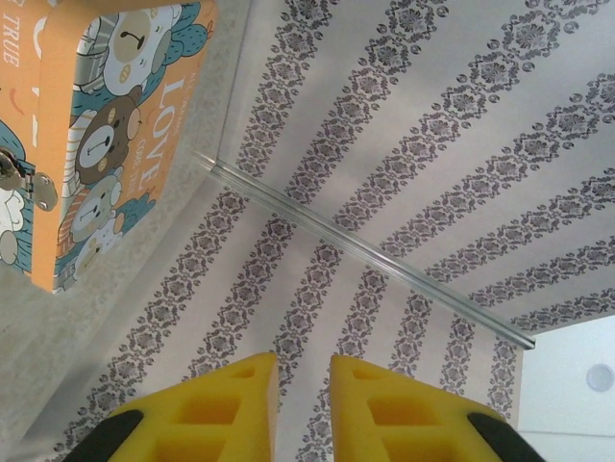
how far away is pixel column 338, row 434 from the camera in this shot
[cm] ~7.7cm.
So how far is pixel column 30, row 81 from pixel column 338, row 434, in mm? ~169mm.
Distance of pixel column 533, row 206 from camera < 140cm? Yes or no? Yes.
